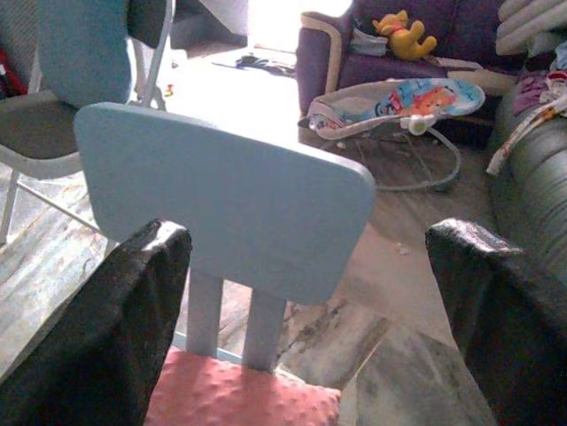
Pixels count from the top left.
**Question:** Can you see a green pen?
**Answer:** No

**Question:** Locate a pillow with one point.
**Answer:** <239, 400>

